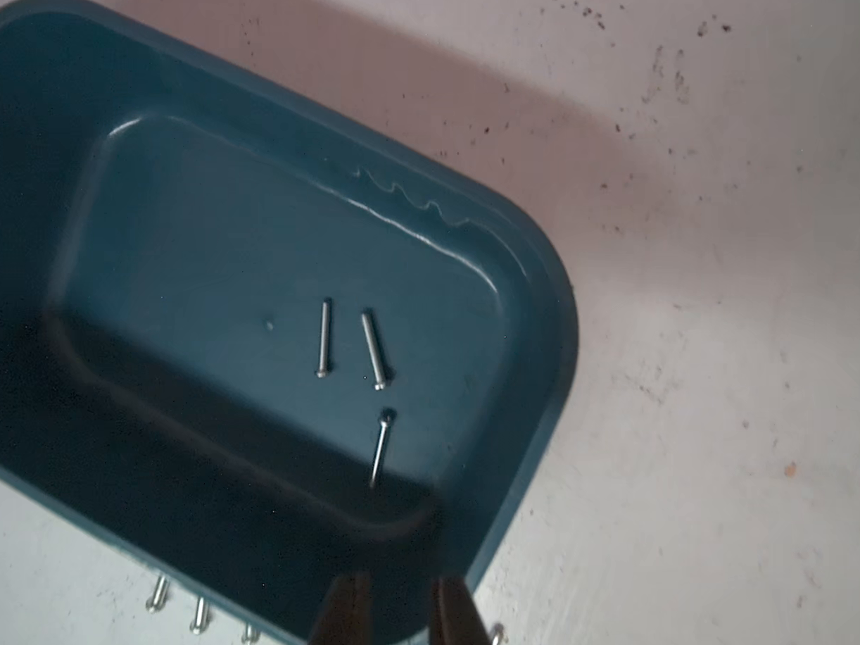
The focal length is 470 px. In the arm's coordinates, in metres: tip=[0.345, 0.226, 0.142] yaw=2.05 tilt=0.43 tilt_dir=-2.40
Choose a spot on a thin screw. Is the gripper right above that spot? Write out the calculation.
Thin screw: at (367, 315)
Where the gripper would land: (449, 436)
Offset right in the picture ≈ -0.039 m
Offset up in the picture ≈ 0.053 m
Picture right, in the arm's axes = (cos(yaw), sin(yaw)) = (cos(2.05), sin(2.05)) = (-0.461, 0.887)
Picture up, in the arm's axes = (-sin(yaw), cos(yaw)) = (-0.887, -0.461)
Move = offset right × picture right + offset up × picture up = -0.039 × (-0.461, 0.887) + 0.053 × (-0.887, -0.461) = (-0.029, -0.059) m
Target = tip + move = (0.345, 0.226) + (-0.029, -0.059) = (0.316, 0.167) m
Length of the move = √((-0.029)² + (-0.059)²) = 0.066 m
Lined up (within 0.02 m)? 0.066 ≥ 0.02, so no
